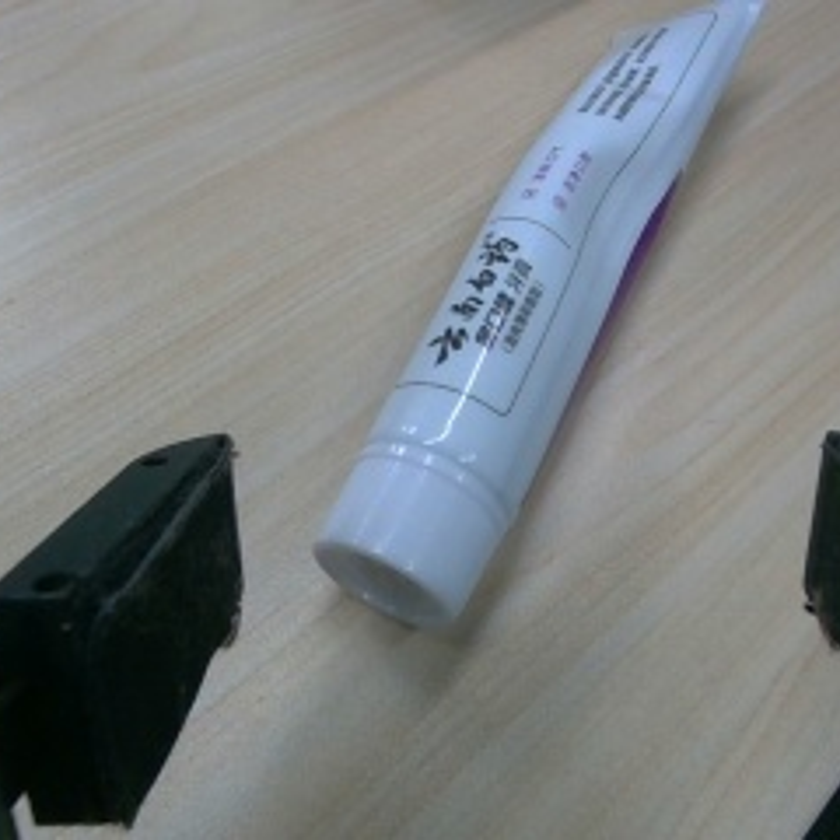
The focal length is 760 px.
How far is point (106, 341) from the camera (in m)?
0.164
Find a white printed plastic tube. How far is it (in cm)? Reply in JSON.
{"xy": [467, 421], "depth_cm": 12.6}
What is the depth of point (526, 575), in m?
0.142
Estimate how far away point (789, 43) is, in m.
0.248
